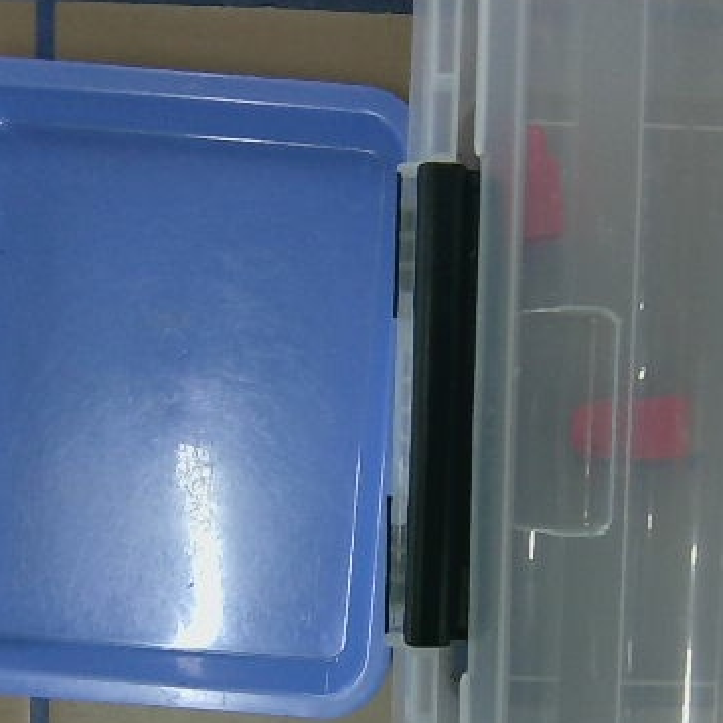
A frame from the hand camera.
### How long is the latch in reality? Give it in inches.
roughly 6.9 inches

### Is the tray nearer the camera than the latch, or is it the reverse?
the latch

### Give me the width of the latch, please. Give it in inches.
roughly 1.1 inches

